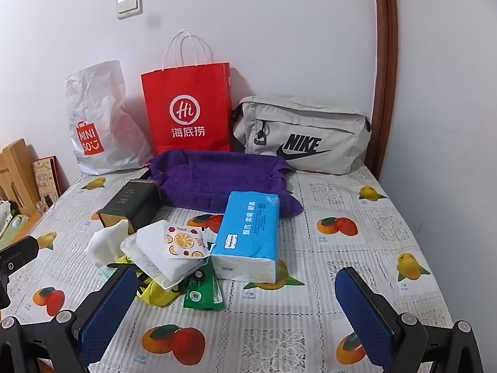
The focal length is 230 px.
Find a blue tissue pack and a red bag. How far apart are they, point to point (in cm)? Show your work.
Blue tissue pack: at (245, 249), depth ≈ 30.6 cm
Red bag: at (188, 101), depth ≈ 56.9 cm
Difference in the image plane ≈ 35.6 cm
Depth difference = 56.9 - 30.6 = 26.3 cm
Straight-line distance = √(difference in the image plane² + depth difference²) = √(35.6² + 26.3²) = 44.3 cm
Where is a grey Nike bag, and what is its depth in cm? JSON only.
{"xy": [314, 135], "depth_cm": 54.8}
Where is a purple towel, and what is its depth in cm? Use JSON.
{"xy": [194, 179], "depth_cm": 57.2}
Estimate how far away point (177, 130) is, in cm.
61.8
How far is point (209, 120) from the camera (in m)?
0.60
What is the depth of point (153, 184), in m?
0.45
